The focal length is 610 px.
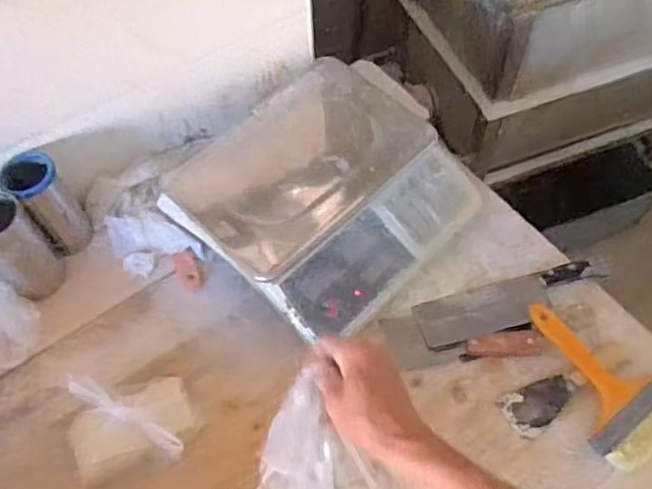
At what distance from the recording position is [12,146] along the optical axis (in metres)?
0.79

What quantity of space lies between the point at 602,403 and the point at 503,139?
2.737 feet

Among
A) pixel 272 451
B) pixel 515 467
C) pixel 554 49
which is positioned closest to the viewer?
pixel 272 451

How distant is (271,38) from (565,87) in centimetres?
60.9

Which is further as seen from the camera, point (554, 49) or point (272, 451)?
point (554, 49)

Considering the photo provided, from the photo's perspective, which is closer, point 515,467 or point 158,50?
point 515,467

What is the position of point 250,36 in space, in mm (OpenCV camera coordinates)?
(-110, -305, 905)

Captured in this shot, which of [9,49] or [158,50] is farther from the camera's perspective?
[158,50]

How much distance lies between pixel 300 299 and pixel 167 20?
42.5 cm

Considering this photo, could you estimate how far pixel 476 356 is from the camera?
757 mm

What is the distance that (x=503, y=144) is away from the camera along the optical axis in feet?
4.68

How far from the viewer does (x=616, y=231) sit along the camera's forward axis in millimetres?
1664

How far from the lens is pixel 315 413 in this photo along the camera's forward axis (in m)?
0.58

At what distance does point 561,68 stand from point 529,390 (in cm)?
69.6

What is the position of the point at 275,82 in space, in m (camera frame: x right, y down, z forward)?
(-0.080, -0.254, 0.971)

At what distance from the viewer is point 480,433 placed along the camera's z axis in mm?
721

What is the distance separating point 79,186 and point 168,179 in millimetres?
152

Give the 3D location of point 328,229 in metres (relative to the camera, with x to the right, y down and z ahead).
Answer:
(0.003, -0.019, 0.776)

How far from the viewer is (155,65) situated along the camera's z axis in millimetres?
860

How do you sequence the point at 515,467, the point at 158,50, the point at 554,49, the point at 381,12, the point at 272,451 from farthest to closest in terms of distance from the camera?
the point at 381,12
the point at 554,49
the point at 158,50
the point at 515,467
the point at 272,451

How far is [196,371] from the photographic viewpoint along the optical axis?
76.4cm

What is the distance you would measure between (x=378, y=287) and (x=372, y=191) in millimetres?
124

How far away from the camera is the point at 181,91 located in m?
0.90
